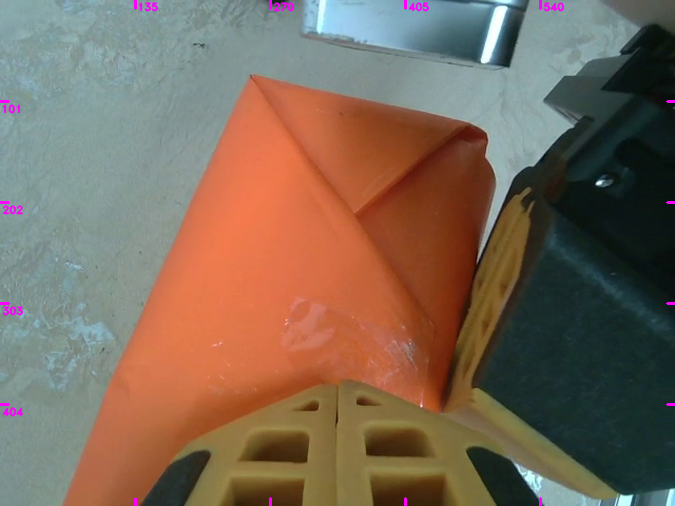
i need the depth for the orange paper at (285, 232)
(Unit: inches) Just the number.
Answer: 4.0
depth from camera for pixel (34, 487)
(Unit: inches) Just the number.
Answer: 8.3
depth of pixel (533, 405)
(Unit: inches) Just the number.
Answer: 3.1
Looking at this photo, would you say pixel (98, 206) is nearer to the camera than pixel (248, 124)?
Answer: Nope.
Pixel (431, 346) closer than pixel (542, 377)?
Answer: Nope.
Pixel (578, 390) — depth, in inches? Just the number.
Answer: 2.9
